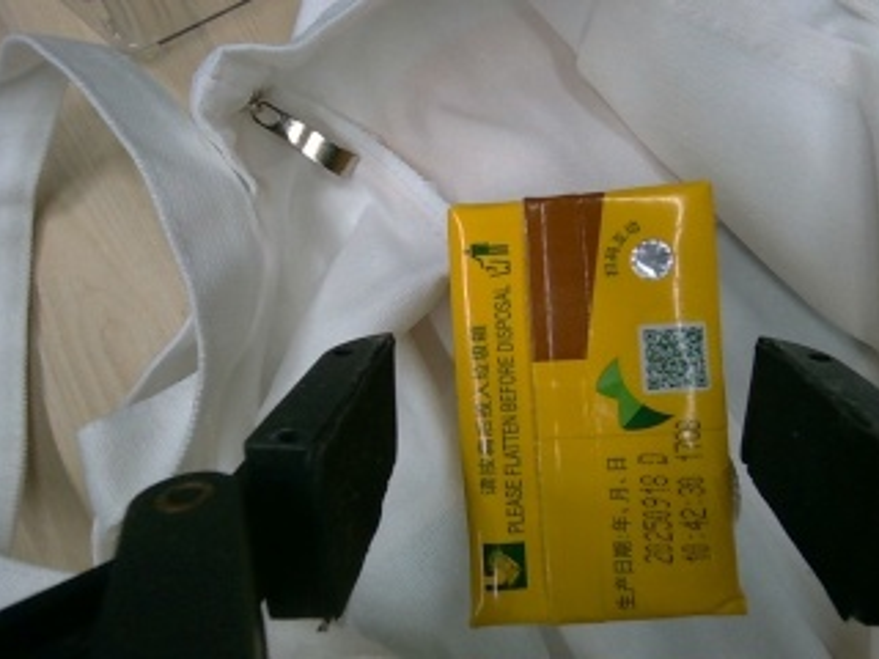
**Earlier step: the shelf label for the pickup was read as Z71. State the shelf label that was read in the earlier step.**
Z71

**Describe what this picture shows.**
A yellow carton with printed text lies on white fabric with a zipper, between two black gripper jaws, with a light wooden surface beneath.

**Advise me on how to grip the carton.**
Grip its sides gently, without squeezing hard.

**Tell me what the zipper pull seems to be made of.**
It seems to be made of shiny, silver-coloured metal.

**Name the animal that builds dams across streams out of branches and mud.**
The beaver

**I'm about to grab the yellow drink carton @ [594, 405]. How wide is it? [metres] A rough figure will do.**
0.04 m

